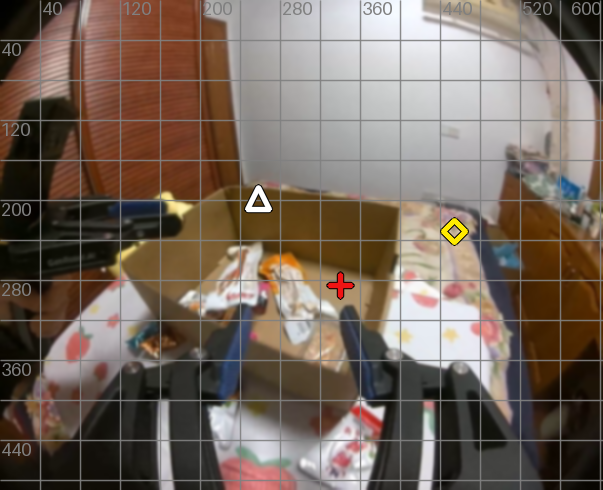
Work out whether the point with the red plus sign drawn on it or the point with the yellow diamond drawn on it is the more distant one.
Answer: point with the yellow diamond drawn on it
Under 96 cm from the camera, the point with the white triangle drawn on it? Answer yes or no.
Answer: yes
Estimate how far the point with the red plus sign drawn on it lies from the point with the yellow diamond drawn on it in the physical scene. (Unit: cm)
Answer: 96.7
